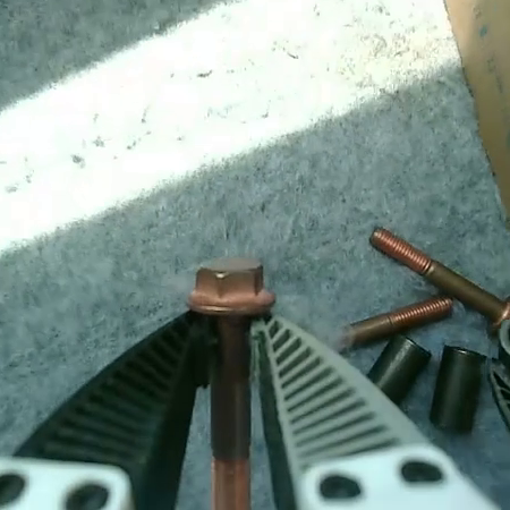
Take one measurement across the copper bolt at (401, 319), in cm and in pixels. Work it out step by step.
True size ≈ 5.1 cm
Endpoints: (343, 338), (452, 303)
Apparent size = sqrt((452 - 343)^2 + (338 - 303)^2) = 114 px
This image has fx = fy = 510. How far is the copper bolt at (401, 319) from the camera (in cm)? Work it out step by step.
Depth = focal length * true size / apparent size = 510 * 5.1 / 114 = 22.8 cm
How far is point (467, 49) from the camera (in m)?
0.228
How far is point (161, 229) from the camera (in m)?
0.241
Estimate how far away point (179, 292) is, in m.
0.239
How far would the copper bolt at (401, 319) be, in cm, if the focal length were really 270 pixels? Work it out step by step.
Depth = focal length * true size / apparent size = 270 * 5.1 / 114 = 12.1 cm
